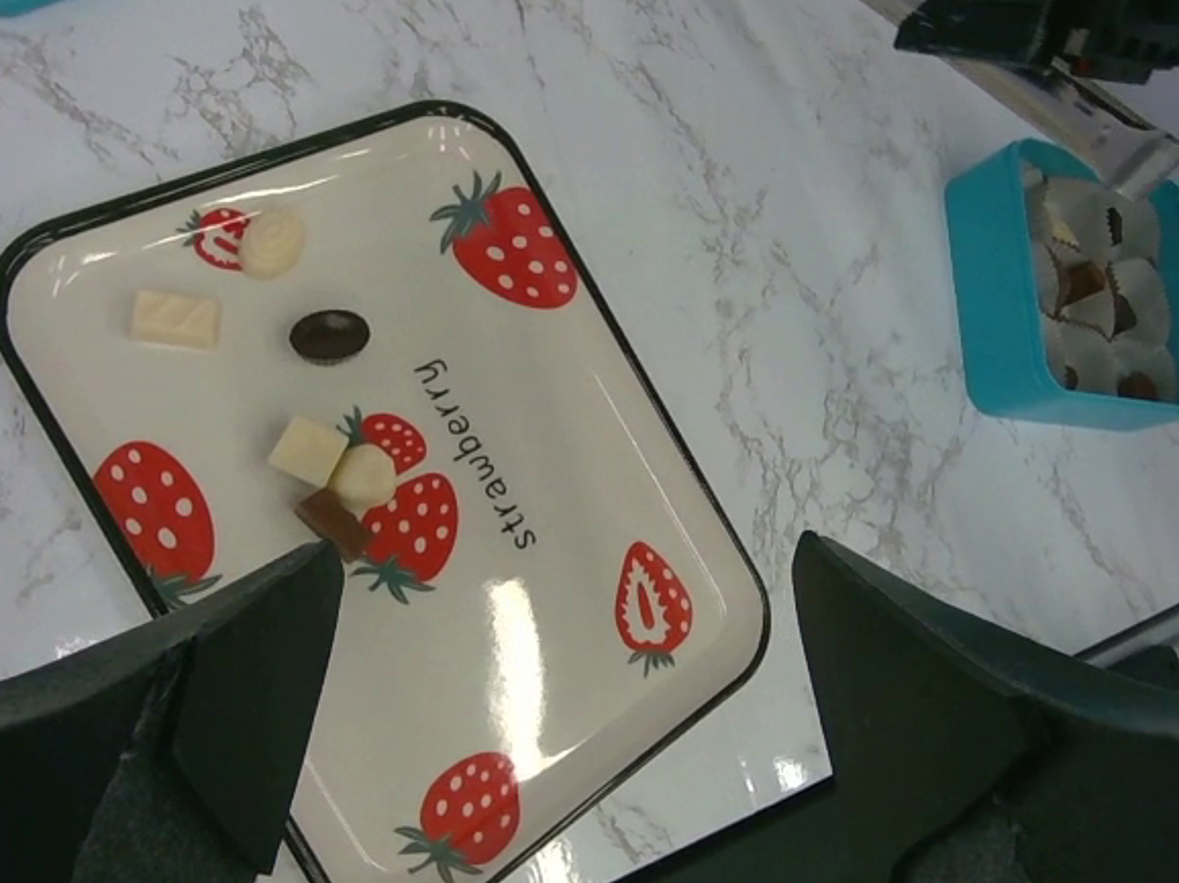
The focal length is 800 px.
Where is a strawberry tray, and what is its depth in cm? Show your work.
Position in the image: (555, 600)
Edge pixels: (214, 169), (578, 811)
Apparent size = sqrt((578 - 214)^2 + (811 - 169)^2) = 738 px
Physical size: about 35.6 cm
Distance = focal length * physical size / apparent size = 800 * 35.6 / 738 = 38.6 cm
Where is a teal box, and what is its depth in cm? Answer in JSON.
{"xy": [1010, 380], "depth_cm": 52.4}
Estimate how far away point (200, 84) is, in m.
0.397
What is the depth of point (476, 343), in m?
0.421
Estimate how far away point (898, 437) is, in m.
0.523
